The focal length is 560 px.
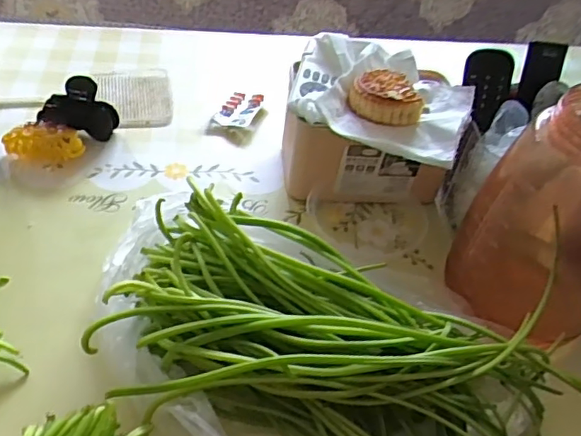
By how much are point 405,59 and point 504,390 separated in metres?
0.333

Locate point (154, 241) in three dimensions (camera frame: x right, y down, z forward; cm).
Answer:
(-11.0, 1.9, 44.7)

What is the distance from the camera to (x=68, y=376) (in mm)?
418

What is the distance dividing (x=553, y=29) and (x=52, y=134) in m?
1.228

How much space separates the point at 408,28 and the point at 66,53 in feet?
2.752

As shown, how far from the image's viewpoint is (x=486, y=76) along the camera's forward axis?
1.844 ft

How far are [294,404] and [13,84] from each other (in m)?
0.530

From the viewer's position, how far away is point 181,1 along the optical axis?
1204 millimetres

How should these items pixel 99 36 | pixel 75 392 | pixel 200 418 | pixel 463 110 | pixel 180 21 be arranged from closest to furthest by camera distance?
pixel 200 418, pixel 75 392, pixel 463 110, pixel 99 36, pixel 180 21

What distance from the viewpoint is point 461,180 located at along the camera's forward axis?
553 millimetres

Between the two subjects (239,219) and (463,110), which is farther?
(463,110)

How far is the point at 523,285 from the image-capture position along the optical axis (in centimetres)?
45.7

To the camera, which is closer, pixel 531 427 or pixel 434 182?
pixel 531 427

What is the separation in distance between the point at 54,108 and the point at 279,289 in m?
0.353

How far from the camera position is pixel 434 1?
1.308 m

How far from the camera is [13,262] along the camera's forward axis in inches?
19.02

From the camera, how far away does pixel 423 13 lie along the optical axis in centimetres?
131.1

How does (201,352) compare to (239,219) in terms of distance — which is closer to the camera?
(201,352)

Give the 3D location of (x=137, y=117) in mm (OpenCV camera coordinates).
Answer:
(-183, -121, 658)

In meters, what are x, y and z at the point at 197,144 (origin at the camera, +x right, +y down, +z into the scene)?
(-0.107, -0.085, 0.635)

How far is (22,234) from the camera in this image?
50.7 centimetres

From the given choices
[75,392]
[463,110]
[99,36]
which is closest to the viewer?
[75,392]

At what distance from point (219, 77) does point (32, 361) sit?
466 mm
